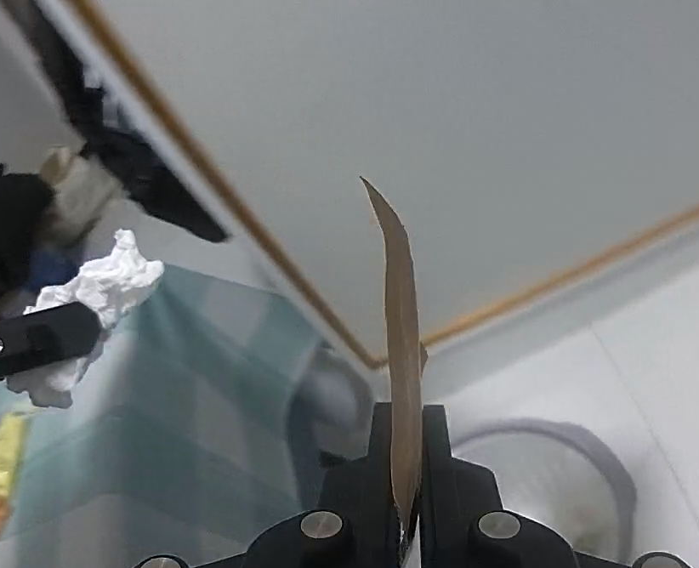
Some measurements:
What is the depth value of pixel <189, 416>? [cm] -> 40.5 centimetres.
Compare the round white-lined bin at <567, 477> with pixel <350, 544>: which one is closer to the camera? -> Pixel <350, 544>.
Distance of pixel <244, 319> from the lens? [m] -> 0.540 metres.
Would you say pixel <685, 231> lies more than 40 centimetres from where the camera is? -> Yes.
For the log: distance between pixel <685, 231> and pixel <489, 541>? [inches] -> 25.3 inches.
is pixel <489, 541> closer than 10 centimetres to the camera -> Yes.
